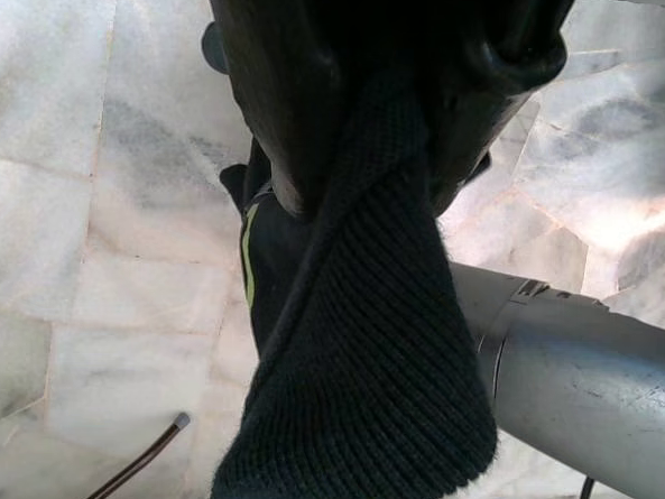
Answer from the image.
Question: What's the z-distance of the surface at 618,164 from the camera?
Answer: Approximately 86.9 centimeters.

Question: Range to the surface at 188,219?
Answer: Approximately 73.4 centimeters.

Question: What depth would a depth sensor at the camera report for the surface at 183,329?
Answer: Approximately 80.4 centimeters.

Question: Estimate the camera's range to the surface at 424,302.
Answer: Approximately 5.7 centimeters.

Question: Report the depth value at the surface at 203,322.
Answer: Approximately 80.9 centimeters.

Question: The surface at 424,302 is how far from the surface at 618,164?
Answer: Approximately 99.4 centimeters.

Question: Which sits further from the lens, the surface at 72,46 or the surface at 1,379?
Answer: The surface at 1,379.

